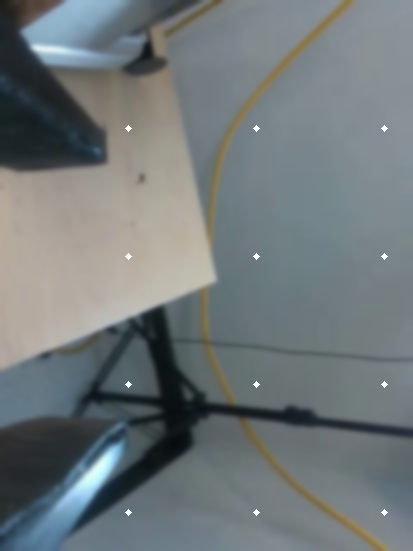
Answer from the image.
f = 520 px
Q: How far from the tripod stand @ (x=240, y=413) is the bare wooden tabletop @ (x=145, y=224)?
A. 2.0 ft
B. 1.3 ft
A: A. 2.0 ft
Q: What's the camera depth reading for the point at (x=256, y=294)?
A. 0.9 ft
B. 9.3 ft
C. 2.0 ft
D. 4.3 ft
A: D. 4.3 ft
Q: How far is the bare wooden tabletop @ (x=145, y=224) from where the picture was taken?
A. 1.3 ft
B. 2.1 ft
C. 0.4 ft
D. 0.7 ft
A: B. 2.1 ft
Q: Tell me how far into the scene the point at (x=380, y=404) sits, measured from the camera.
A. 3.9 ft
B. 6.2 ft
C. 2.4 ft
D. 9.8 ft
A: A. 3.9 ft
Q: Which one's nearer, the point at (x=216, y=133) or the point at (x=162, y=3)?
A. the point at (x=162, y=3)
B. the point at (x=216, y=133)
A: A. the point at (x=162, y=3)
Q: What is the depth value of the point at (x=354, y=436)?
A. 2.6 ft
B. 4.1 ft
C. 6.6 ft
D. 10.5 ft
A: B. 4.1 ft
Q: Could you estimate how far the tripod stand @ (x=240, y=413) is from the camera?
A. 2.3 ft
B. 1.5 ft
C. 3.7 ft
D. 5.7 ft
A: C. 3.7 ft
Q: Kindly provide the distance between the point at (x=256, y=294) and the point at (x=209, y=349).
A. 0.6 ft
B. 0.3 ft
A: A. 0.6 ft
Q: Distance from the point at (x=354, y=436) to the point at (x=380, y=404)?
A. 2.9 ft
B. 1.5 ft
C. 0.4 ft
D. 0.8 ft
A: C. 0.4 ft
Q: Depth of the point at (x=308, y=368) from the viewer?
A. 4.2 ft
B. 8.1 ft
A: A. 4.2 ft
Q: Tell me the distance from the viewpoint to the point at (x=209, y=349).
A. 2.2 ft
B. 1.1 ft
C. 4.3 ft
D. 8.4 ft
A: C. 4.3 ft
